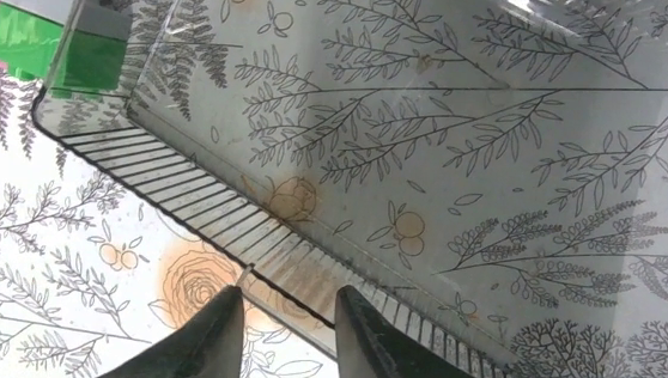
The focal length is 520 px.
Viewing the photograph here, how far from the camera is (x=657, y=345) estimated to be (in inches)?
7.02

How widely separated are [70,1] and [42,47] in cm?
1.8

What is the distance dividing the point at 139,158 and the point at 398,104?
0.099 m

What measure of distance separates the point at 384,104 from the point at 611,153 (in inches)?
2.91

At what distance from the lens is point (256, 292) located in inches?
8.07

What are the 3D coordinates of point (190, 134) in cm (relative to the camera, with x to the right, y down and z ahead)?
(-5.6, -2.1, 20.1)

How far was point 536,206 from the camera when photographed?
18.0cm

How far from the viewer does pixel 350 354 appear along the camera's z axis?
4.98 inches

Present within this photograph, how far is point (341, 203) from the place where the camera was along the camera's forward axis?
19.3 cm

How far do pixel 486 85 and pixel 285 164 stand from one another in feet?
0.245

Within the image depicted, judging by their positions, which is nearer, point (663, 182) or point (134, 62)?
point (663, 182)

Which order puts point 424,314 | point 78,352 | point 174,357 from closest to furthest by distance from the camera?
point 174,357 → point 424,314 → point 78,352

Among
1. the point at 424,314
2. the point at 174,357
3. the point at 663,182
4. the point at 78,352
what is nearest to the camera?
the point at 174,357

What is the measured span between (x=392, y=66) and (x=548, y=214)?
7.3cm

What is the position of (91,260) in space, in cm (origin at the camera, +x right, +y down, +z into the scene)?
(-10.8, 3.1, 21.9)

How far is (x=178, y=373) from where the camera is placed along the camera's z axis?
0.259 ft

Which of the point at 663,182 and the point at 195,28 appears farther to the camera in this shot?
the point at 195,28

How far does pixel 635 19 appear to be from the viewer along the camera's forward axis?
16.7 cm

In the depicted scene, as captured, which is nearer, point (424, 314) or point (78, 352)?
point (424, 314)

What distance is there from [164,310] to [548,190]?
0.517ft

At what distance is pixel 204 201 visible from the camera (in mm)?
193

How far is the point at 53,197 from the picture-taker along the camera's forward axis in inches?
8.63

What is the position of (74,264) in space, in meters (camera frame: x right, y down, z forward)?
(-0.117, 0.034, 0.222)
